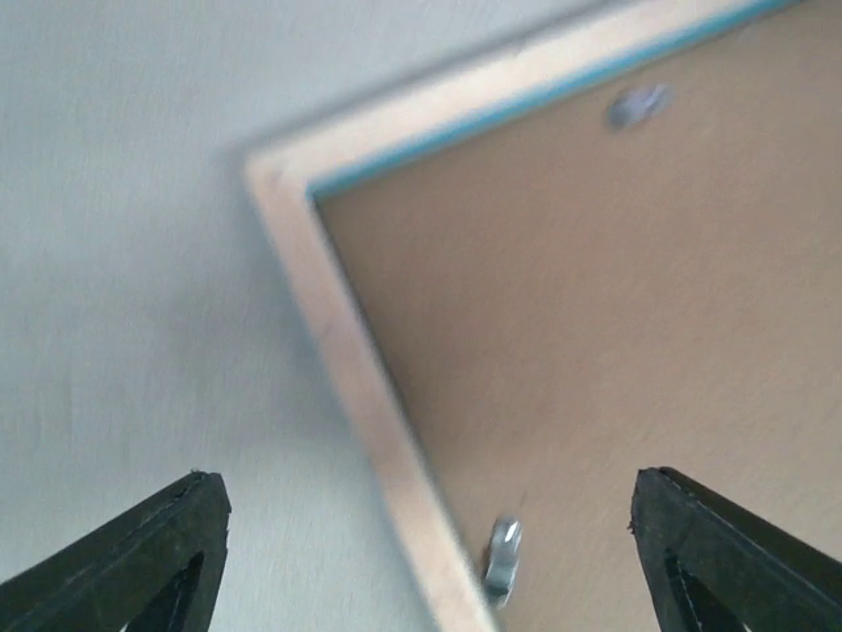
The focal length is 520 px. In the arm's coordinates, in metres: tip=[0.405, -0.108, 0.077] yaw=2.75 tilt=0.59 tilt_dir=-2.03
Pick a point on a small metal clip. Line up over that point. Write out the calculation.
Small metal clip: at (504, 545)
Going straight down, the gripper lands at: (422, 458)
Error right in the image ~ 0.024 m
Error up in the image ~ -0.027 m
Image right, in the arm's axes = (cos(yaw), sin(yaw)) = (cos(2.75), sin(2.75)) = (-0.924, 0.382)
Image up, in the arm's axes = (-sin(yaw), cos(yaw)) = (-0.382, -0.924)
Move = error right * image right + error up * image up = 0.024 * (-0.924, 0.382) + (-0.027) * (-0.382, -0.924) = (-0.012, 0.034) m
New position = tip + move = (0.405, -0.108) + (-0.012, 0.034) = (0.393, -0.074) m
Distance to move = sqrt((-0.012)**2 + 0.034**2) = 0.036 m
Lined up already (within 0.02 m)? 0.036 >= 0.02, so no
